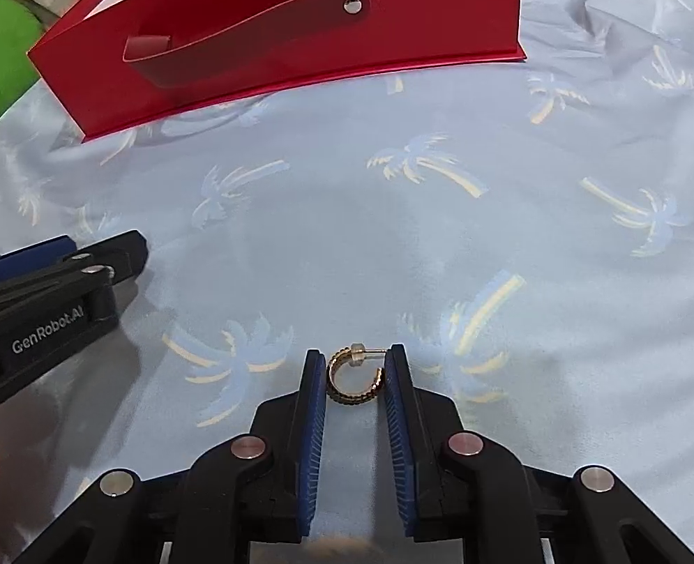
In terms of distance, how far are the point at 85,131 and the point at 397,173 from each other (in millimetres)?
254

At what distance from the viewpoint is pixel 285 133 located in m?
0.218

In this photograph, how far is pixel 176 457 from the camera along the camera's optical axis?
0.406 feet

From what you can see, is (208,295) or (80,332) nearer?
(80,332)

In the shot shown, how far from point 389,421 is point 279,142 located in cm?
15.9

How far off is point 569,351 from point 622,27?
0.251 m

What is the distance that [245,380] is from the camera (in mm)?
137

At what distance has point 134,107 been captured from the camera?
264mm

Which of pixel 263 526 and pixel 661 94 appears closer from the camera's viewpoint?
pixel 263 526

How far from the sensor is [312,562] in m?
0.099

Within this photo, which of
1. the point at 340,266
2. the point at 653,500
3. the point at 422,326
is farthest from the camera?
the point at 340,266

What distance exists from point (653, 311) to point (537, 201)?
64 mm

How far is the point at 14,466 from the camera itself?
5.04 inches

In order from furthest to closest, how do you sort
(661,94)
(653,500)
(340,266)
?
1. (661,94)
2. (340,266)
3. (653,500)

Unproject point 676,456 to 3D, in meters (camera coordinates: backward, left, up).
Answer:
(-0.091, -0.094, -0.052)

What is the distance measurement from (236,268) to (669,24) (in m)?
0.376

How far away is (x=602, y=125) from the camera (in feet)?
0.583

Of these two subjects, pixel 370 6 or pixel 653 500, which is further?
pixel 370 6

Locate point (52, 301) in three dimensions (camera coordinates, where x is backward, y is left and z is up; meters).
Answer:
(-0.094, 0.076, -0.006)

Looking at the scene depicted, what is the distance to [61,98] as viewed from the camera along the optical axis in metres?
0.247

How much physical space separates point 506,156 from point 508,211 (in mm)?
35

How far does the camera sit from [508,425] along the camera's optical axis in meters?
0.111

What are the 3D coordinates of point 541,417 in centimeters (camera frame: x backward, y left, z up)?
(-11.0, -5.5, -3.9)
